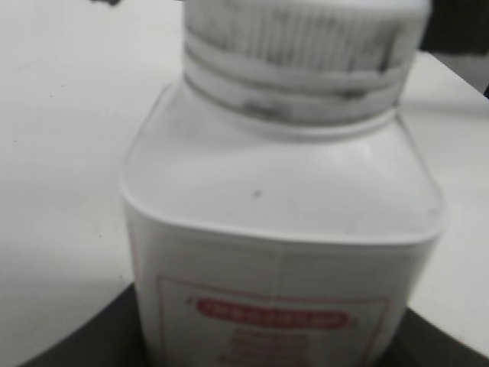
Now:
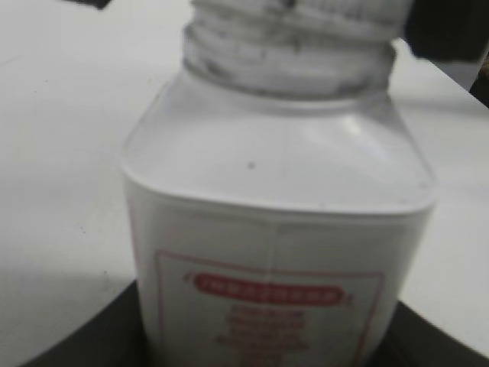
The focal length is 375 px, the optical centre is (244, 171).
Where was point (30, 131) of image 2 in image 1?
[47, 138]
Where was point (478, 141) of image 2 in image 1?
out of view
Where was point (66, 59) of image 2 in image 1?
[81, 66]
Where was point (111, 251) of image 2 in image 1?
[126, 258]
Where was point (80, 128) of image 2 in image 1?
[95, 134]
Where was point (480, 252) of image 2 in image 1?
out of view
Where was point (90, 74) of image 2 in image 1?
[104, 81]
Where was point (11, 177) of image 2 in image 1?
[28, 184]
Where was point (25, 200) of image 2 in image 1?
[42, 207]
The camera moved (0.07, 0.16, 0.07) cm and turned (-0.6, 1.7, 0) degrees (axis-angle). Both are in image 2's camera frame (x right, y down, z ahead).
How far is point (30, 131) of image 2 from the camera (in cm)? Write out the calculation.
Match in image 1: (47, 138)
Lens distortion: small
Corrected for the turn = (47, 138) rotated by (0.6, -1.7, 0) degrees = (32, 133)
Parallax in x = 32 − 30 = 2 px, too small to triangulate
Estimated depth ≈ 22.6 cm
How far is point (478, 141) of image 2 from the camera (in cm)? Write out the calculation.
Match in image 1: out of view, so can't triangulate
Estimated depth ≈ 31.2 cm
